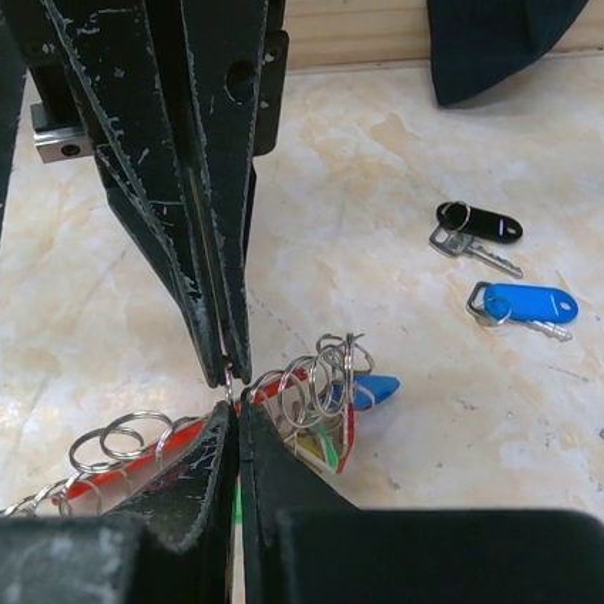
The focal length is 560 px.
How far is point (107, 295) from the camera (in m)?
0.29
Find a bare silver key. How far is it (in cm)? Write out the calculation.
Location: (455, 244)
Edge pixels: (431, 237), (508, 261)
Span in the image = sqrt((508 - 431)**2 + (261 - 237)**2) = 81 px
Physical span ~ 4.4 cm
Depth = focal length * physical span / span in the image = 560 * 4.4 / 81 = 30.4 cm
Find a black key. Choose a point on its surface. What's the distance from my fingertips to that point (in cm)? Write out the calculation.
Where the fingertips would meet: pixel (243, 416), depth ~ 14.9 cm
Black key: pixel (480, 222), depth ~ 31.2 cm
Ahead = object depth - fingertip depth = 31.2 - 14.9 = 16.3 cm
Right of the fingertips ~ 12.9 cm
Down from the fingertips ~ -8.6 cm
Total distance = sqrt(ahead**2 + right**2 + down**2) = sqrt(16.3**2 + 12.9**2 + (-8.6)**2) = 22.5 cm
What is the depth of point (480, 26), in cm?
34.6
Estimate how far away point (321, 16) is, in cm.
36.0
